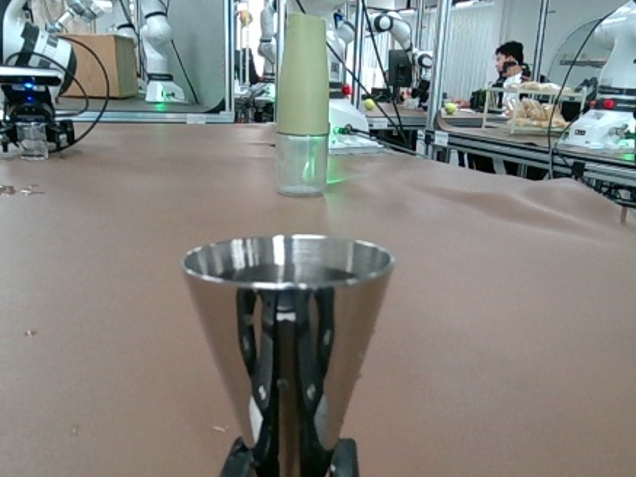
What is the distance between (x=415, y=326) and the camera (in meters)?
0.37

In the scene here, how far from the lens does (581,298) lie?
1.408 feet

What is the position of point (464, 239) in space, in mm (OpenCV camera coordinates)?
(153, 1, 586)

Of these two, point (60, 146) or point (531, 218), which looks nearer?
point (531, 218)

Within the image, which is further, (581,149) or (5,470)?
(581,149)

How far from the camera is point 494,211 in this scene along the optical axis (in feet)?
2.39

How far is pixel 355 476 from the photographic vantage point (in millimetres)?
140

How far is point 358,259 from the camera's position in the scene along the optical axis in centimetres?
13.4

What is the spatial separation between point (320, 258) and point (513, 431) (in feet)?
0.56

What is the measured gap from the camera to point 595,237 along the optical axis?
24.14 inches

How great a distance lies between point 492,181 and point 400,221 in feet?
1.26

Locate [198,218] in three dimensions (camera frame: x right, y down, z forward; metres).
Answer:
(-0.132, -0.021, 0.629)

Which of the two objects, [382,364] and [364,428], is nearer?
[364,428]

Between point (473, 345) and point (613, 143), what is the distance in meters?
1.57

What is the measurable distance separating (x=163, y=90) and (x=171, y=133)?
1.67 metres

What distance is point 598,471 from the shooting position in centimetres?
22.9

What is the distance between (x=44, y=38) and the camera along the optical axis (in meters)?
1.14

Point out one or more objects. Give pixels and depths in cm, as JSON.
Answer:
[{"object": "steel jigger", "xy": [287, 325], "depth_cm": 10.4}]
